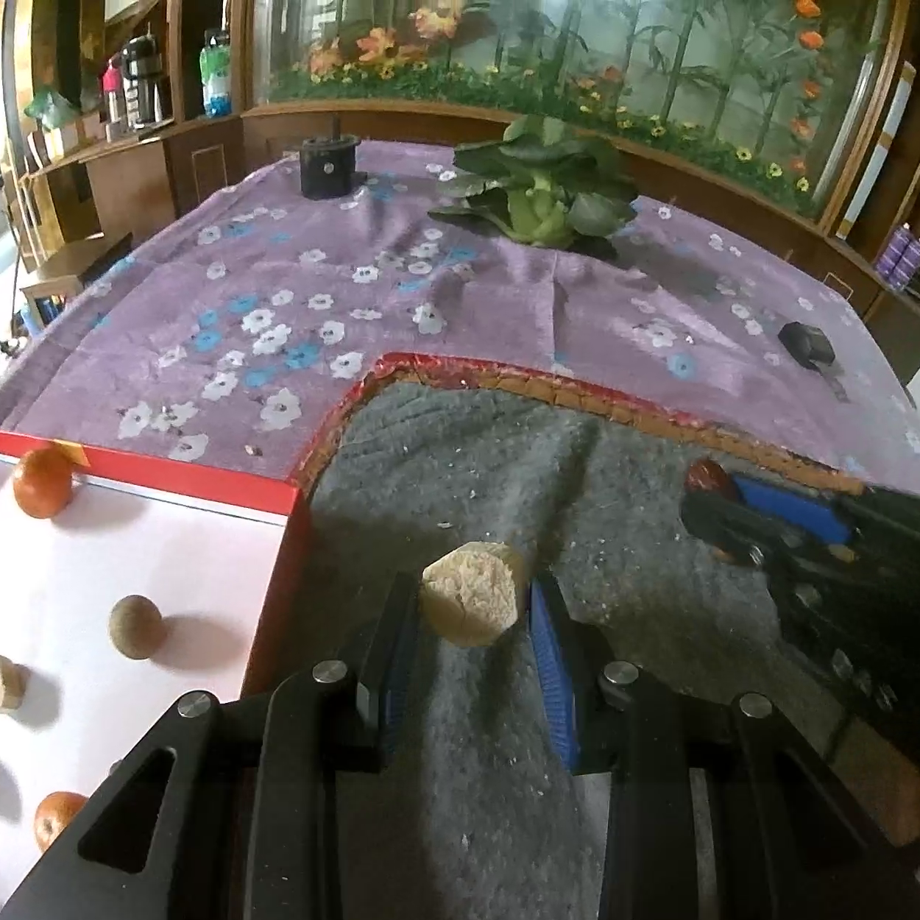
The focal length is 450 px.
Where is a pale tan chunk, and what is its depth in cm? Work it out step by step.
Location: (472, 602)
Edges: (473, 542), (473, 646)
Size in the image = 646 − 542 = 104 px
Actual size ≈ 3.0 cm
Distance from the camera = focal length × actual size / size in the image = 450 × 3.0 / 104 = 13.0 cm
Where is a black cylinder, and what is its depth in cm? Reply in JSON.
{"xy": [329, 168], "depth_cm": 36.4}
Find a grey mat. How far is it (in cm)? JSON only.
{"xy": [478, 457], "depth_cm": 21.1}
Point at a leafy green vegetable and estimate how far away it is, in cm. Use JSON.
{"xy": [541, 188], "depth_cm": 31.2}
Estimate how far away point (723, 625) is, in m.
0.178
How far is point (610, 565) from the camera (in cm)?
18.9
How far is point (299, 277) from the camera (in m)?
0.293
